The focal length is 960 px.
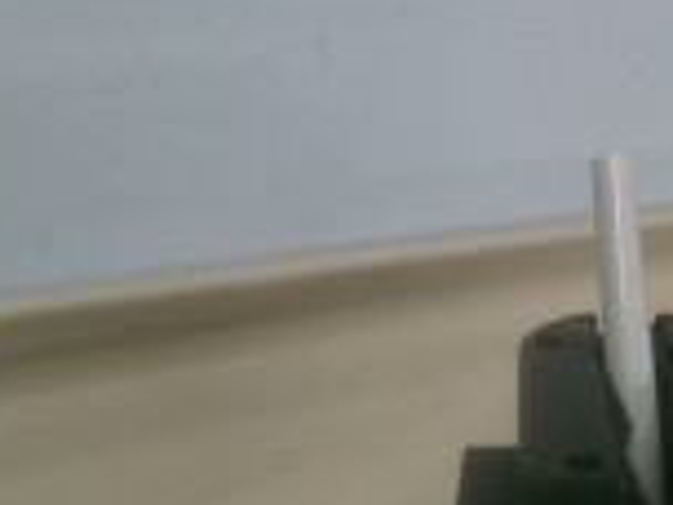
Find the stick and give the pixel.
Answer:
(617, 250)

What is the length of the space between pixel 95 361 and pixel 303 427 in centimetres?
3.0

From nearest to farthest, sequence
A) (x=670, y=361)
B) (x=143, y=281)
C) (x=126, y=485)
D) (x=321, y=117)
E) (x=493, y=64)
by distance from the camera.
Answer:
(x=670, y=361), (x=126, y=485), (x=143, y=281), (x=321, y=117), (x=493, y=64)

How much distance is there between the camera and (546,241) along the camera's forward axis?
17.0cm

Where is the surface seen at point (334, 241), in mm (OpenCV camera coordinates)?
(0, -2, 169)

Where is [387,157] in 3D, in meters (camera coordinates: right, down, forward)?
(0.010, -0.018, 0.183)

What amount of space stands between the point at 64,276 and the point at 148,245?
0.014 metres

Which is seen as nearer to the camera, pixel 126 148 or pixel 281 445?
pixel 281 445

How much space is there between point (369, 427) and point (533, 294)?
4.2cm

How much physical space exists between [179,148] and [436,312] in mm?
51

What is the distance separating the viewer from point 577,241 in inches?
6.78

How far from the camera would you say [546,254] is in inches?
6.73

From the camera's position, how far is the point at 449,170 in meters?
0.186

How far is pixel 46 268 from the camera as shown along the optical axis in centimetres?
15.3

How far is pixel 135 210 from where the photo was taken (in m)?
0.162

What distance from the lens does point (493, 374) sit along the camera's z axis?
0.160 m

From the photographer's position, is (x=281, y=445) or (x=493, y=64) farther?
(x=493, y=64)

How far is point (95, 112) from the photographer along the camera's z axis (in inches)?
6.69
